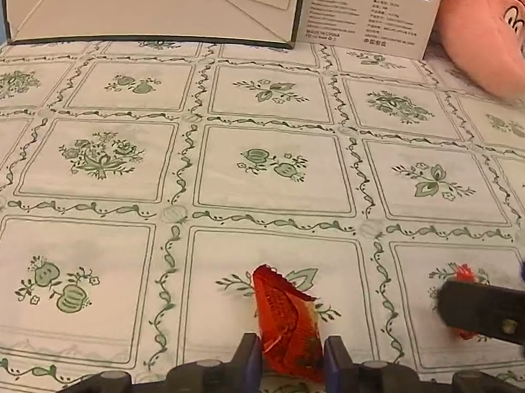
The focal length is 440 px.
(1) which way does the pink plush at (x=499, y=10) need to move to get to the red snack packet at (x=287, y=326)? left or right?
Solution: Left.
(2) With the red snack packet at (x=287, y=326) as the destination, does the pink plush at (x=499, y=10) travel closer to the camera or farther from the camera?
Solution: Closer.
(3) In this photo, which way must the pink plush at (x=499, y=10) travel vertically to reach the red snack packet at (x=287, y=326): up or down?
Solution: Down.
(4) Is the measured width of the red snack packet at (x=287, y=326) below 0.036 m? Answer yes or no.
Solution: Yes.
